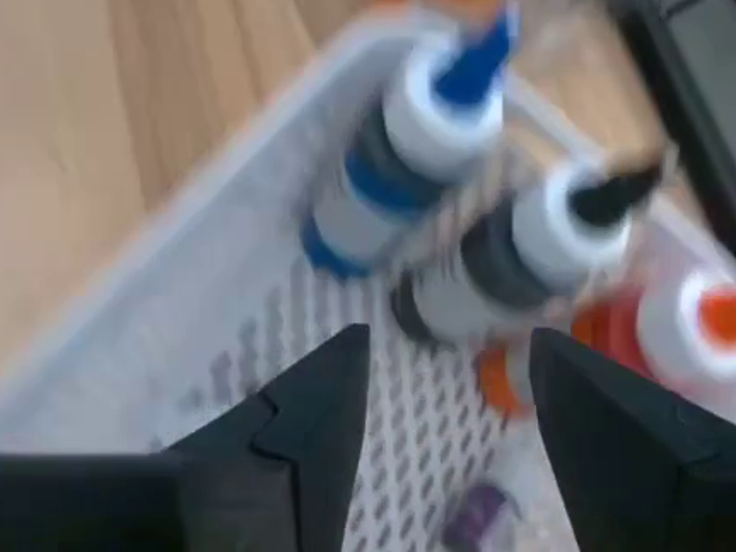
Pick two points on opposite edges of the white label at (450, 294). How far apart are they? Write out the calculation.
Physical span ≈ 2.9 cm
Opposite edges: (425, 270), (489, 332)
Span in the image = √((489 - 425)² + (332 - 270)²) = 89 px
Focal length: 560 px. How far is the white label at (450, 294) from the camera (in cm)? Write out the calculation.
Depth = focal length × physical span / span in the image = 560 × 2.9 / 89 = 18.2 cm
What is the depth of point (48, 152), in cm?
18.9
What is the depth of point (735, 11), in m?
2.019
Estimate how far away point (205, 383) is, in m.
0.182
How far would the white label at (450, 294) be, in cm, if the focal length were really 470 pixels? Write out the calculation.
Depth = focal length × physical span / span in the image = 470 × 2.9 / 89 = 15.3 cm
